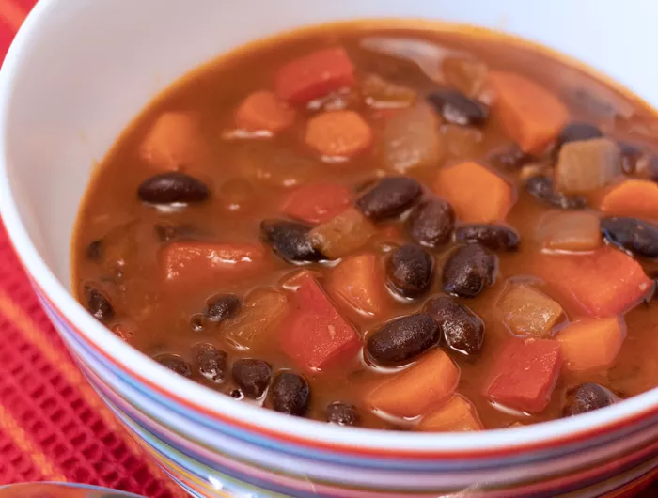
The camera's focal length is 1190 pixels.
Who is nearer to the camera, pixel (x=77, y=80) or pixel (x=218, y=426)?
Closer: pixel (x=218, y=426)
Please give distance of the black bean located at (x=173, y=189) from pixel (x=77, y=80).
Around 2.7 centimetres, point to point.
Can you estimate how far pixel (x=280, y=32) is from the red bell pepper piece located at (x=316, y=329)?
Estimated: 8.5 centimetres.
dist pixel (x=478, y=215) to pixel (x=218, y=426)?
8.3 centimetres or so.
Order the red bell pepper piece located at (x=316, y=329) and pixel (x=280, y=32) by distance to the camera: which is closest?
I'd say the red bell pepper piece located at (x=316, y=329).
